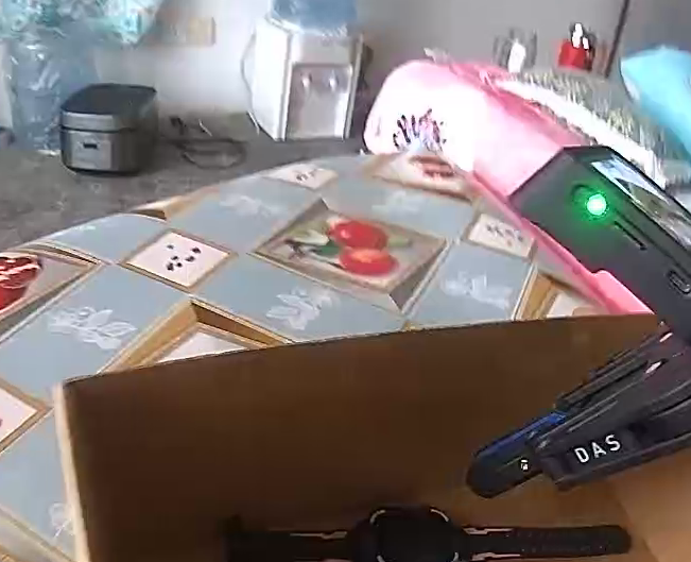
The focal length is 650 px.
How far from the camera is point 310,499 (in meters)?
0.28

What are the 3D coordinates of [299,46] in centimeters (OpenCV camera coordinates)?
(-11.5, -70.0, 185.0)

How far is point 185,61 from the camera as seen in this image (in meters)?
1.94

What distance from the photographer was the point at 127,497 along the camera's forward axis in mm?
240

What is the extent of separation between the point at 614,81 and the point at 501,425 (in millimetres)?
752

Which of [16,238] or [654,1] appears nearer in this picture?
[16,238]

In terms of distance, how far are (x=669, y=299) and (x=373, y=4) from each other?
2094 millimetres

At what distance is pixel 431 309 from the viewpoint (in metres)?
0.48

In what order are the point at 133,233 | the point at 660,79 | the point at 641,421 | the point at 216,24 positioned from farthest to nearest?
the point at 216,24
the point at 660,79
the point at 133,233
the point at 641,421

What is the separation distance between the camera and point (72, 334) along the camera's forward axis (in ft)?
1.27

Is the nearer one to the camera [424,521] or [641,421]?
[641,421]

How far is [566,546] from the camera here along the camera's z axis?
0.993 ft

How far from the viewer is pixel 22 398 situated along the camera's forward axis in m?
0.33

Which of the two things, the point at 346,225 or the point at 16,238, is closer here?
the point at 346,225

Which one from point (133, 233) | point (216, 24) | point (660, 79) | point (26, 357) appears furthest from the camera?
point (216, 24)

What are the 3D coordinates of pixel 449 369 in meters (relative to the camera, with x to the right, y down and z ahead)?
(0.045, 0.036, 0.274)

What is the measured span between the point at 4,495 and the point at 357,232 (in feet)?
1.19

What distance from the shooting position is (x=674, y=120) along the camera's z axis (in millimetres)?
772

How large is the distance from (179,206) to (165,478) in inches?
13.36

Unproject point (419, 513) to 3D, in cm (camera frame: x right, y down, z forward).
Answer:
(3.8, 11.0, 29.8)

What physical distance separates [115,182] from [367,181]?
3.776 feet

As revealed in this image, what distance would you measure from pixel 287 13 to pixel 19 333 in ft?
5.56

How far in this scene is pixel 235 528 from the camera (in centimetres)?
27.3
